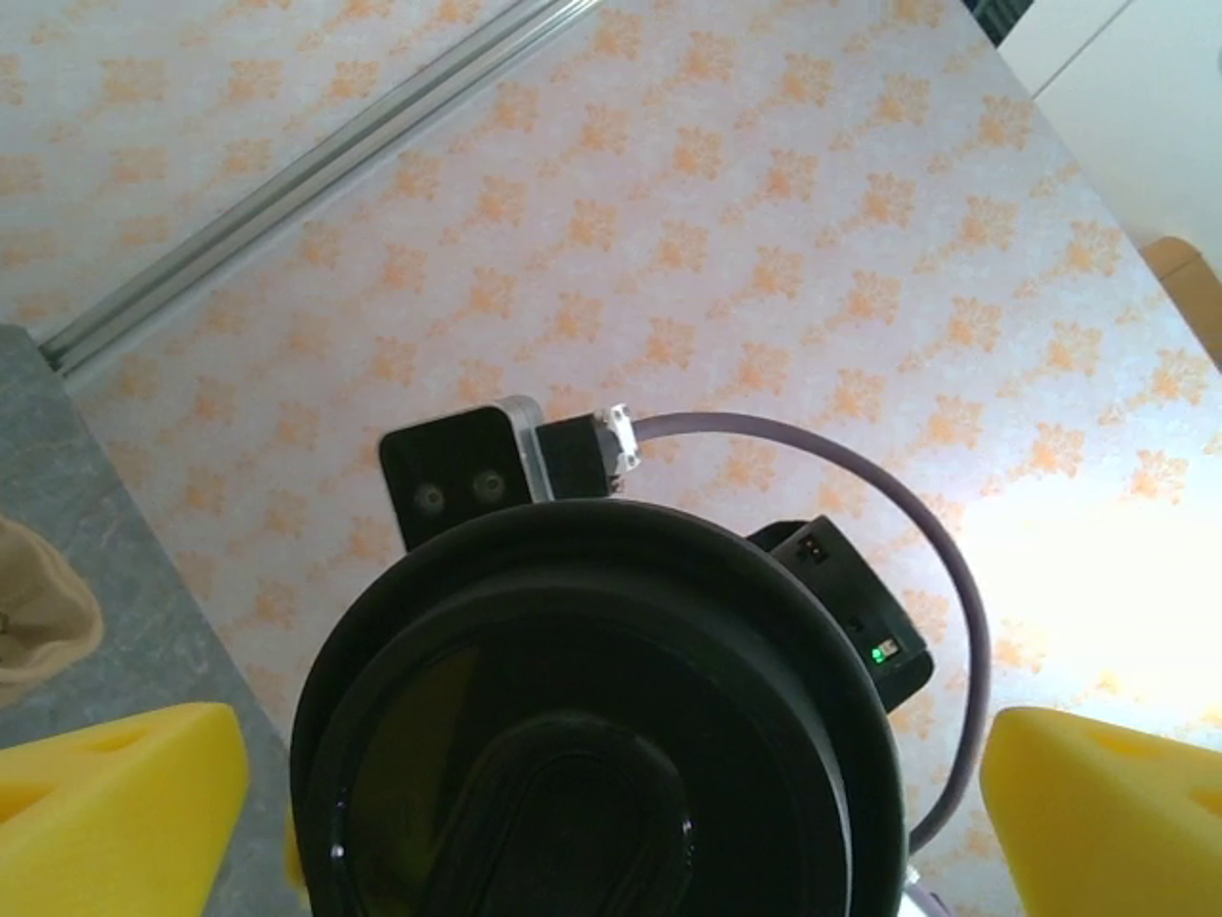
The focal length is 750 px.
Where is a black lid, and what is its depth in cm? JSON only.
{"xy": [587, 707], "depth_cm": 8.8}
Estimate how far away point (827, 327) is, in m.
0.724
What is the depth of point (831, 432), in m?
0.726
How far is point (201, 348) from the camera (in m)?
0.791
